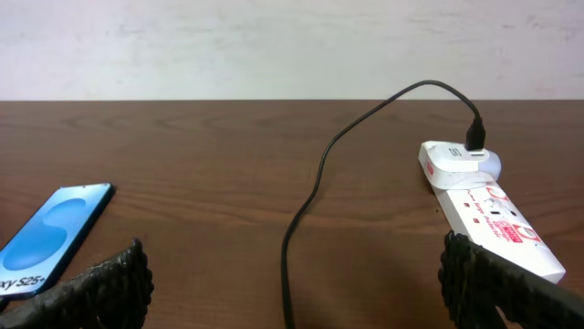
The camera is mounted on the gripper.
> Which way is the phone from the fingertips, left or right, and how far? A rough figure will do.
Around 252 mm to the left.
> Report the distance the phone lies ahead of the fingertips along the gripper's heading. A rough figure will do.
It's 155 mm.
